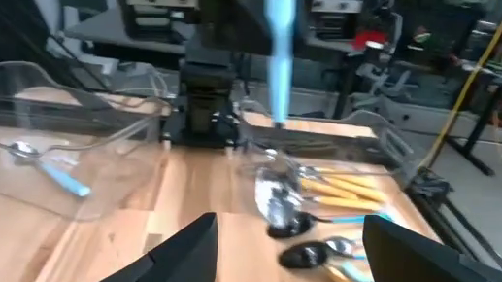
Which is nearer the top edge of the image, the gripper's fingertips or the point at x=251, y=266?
the gripper's fingertips

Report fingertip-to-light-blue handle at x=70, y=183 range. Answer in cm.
40.4 centimetres

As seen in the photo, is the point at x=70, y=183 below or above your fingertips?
above

